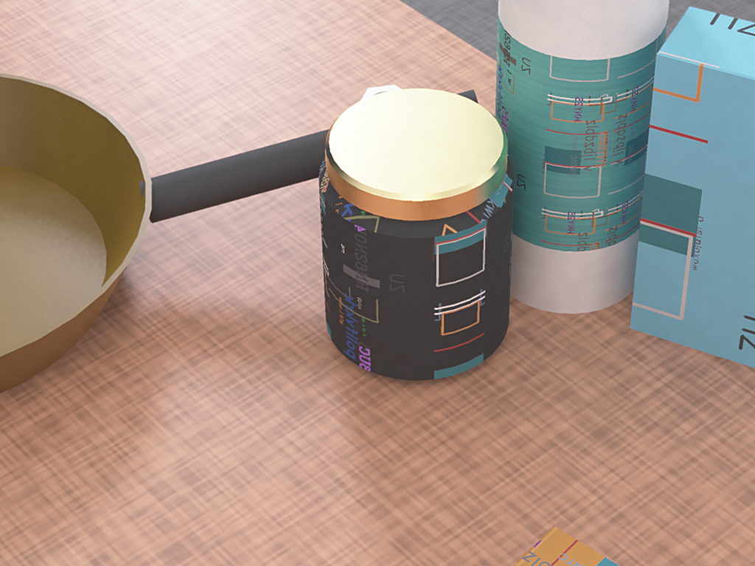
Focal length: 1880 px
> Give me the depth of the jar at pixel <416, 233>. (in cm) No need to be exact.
82
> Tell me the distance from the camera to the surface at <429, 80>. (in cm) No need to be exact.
107
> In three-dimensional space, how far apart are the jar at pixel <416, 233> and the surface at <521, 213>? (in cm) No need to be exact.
9
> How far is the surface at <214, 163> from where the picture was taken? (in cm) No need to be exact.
93
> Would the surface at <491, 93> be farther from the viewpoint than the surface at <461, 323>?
Yes
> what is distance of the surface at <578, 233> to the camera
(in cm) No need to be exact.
89
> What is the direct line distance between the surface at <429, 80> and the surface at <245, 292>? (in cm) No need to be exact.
20
